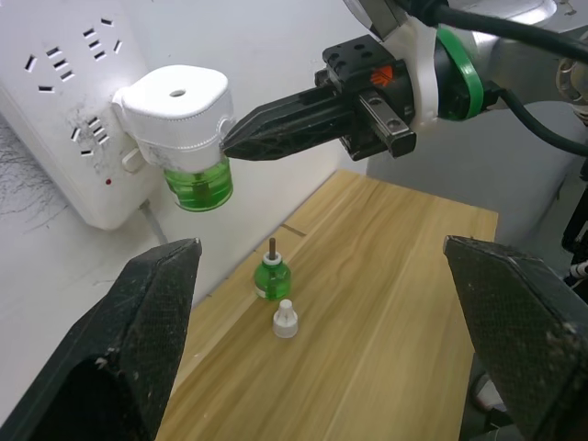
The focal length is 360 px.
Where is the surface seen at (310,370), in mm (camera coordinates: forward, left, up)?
(364, -16, -153)

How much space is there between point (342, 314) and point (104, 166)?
0.979ft

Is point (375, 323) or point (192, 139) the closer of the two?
point (192, 139)

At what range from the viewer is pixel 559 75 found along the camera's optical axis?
0.718ft

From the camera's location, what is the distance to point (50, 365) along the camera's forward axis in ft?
0.19

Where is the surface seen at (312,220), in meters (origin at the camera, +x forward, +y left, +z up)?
(0.573, -0.029, -0.003)

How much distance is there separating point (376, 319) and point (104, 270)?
286mm

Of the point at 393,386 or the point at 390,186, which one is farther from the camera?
the point at 390,186

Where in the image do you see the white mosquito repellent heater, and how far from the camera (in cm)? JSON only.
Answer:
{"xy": [175, 106], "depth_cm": 19.7}

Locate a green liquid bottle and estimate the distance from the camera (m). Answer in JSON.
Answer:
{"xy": [200, 184], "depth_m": 0.227}

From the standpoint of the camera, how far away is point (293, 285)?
453 mm

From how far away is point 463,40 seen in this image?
21.0 cm

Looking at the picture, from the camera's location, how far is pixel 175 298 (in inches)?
3.23

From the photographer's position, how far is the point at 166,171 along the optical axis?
224 mm

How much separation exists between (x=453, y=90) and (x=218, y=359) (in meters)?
0.32

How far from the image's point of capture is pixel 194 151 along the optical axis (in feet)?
0.68

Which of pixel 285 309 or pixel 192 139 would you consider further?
pixel 285 309

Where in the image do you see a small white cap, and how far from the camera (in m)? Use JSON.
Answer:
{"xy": [286, 319], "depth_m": 0.382}

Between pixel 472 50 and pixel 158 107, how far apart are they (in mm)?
183

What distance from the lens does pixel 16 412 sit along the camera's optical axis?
54 mm
